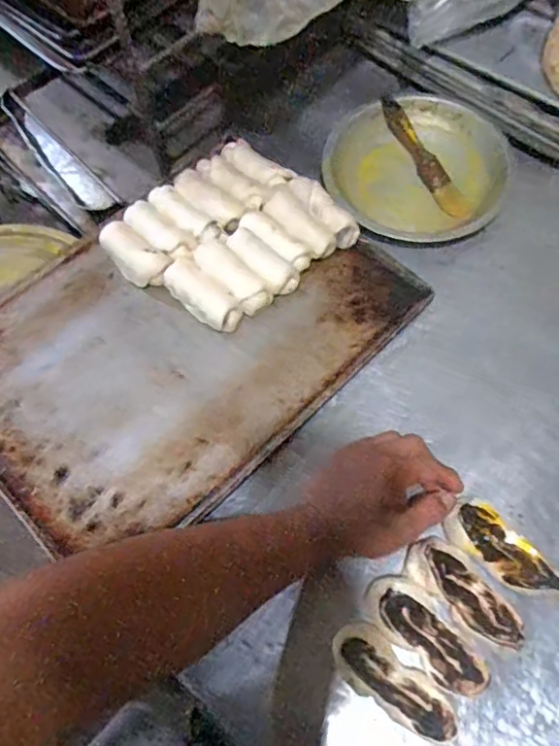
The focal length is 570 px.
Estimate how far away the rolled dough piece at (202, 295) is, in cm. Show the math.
Endpoints: (168, 266), (237, 327)
Actual span ≈ 9.7 cm
Span in pixels = √((237 - 168)² + (327 - 266)²) = 92 px
Distance = focal length · actual span / span in pixels = 570 · 9.7 / 92 = 60.1 cm
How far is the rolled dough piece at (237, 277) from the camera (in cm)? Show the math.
Endpoints: (200, 244), (263, 307)
Actual span ≈ 9.5 cm
Span in pixels = √((263 - 200)² + (307 - 244)²) = 89 px
Distance = focal length · actual span / span in pixels = 570 · 9.5 / 89 = 60.8 cm
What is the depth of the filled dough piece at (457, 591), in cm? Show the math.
Endpoints: (410, 546), (523, 644)
Actual span ≈ 12.6 cm
Span in pixels = √((523 - 410)² + (644 - 546)²) = 150 px
Distance = focal length · actual span / span in pixels = 570 · 12.6 / 150 = 47.9 cm
